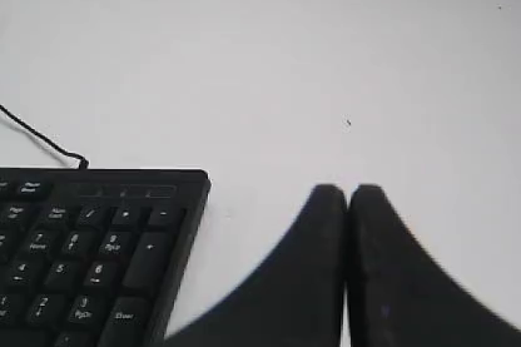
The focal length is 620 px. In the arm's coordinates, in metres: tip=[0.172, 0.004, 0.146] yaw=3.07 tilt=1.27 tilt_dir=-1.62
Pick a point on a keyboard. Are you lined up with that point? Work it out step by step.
Keyboard: at (63, 261)
Spot straight below the gripper: below the picture
Error right in the picture ≈ -0.146 m
Error up in the picture ≈ 0.121 m
Picture right, in the arm's axes = (cos(yaw), sin(yaw)) = (cos(3.07), sin(3.07)) = (-0.997, 0.072)
Picture up, in the arm's axes = (-sin(yaw), cos(yaw)) = (-0.072, -0.997)
Move = error right × picture right + error up × picture up = -0.146 × (-0.997, 0.072) + 0.121 × (-0.072, -0.997) = (0.137, -0.131) m
New position = tip + move = (0.172, 0.004) + (0.137, -0.131) = (0.309, -0.127) m
Length of the move = √(0.137² + (-0.131)²) = 0.190 m
Lined up (within 0.02 m)? 0.190 ≥ 0.02, so no
